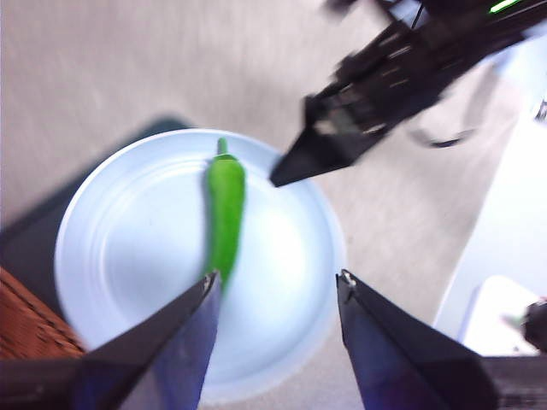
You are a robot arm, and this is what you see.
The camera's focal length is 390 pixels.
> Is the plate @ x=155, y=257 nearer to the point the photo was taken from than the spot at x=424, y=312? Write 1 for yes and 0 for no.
1
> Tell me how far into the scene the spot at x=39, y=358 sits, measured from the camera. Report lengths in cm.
About 31.7 cm
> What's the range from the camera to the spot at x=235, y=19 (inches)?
About 25.4 in
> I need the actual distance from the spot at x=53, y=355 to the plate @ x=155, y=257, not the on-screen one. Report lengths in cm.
About 11.0 cm
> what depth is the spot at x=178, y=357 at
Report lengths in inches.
About 3.1 in
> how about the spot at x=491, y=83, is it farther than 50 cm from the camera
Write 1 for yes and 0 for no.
1
